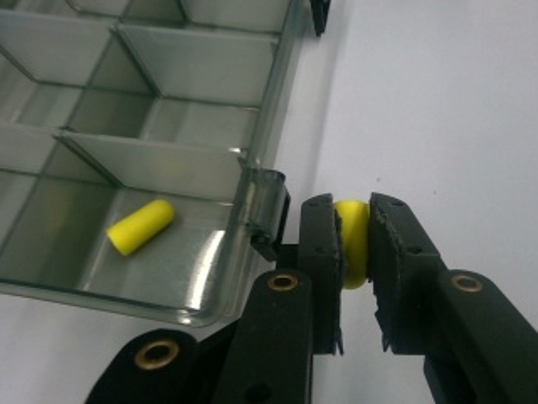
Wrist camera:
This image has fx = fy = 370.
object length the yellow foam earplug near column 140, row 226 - 2.5 cm
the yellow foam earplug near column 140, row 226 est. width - 1.2 cm
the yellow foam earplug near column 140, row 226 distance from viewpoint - 13.9 cm
